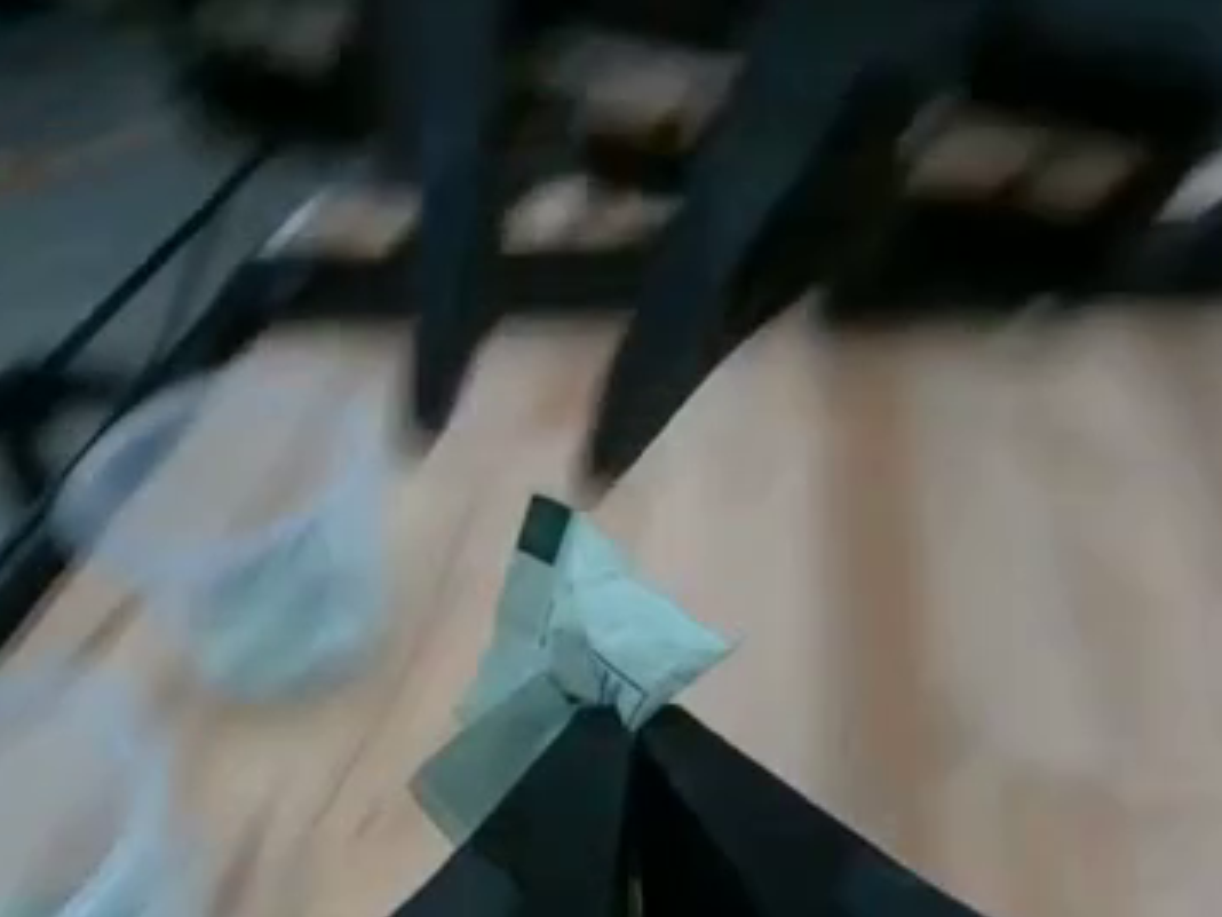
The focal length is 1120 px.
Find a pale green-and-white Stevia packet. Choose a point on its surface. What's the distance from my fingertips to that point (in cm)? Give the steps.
Where the fingertips would meet: at (643, 758), depth ≈ 11.0 cm
Pale green-and-white Stevia packet: at (595, 640), depth ≈ 10.4 cm
Forward = object depth - fingertip depth = 10.4 - 11.0 = -0.6 cm
Right of the fingertips ≈ -0.5 cm
Down from the fingertips ≈ -1.2 cm
Total distance = √(forward² + right² + down²) = √((-0.6)² + (-0.5)² + (-1.2)²) = 1.4 cm
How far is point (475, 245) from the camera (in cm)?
16.8
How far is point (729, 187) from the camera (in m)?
0.166
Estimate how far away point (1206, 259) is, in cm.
51.8
